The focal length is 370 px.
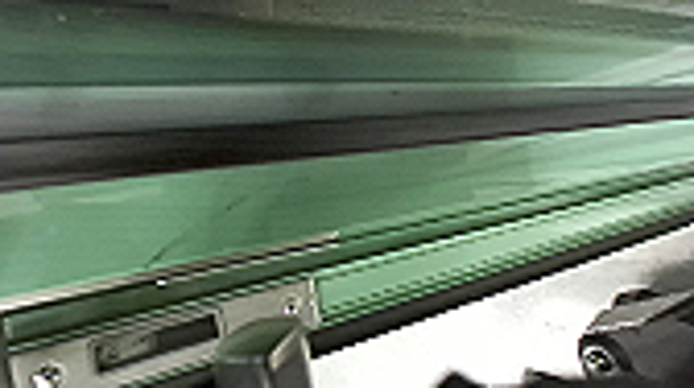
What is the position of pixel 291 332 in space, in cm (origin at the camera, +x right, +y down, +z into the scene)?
(-1.7, 4.3, 11.5)

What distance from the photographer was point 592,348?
0.754 metres

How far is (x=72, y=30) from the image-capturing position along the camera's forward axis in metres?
0.185

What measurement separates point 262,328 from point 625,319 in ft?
2.935

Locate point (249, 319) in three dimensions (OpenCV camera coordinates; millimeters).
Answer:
(-50, 66, 195)

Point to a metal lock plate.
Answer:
(249, 311)

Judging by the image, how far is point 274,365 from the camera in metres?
0.107

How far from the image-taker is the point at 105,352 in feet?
0.687

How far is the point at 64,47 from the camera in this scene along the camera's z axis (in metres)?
0.193

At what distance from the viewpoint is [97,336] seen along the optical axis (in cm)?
20.7

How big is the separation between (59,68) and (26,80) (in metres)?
0.019

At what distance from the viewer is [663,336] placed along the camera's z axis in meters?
0.692

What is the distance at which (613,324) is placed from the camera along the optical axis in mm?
754
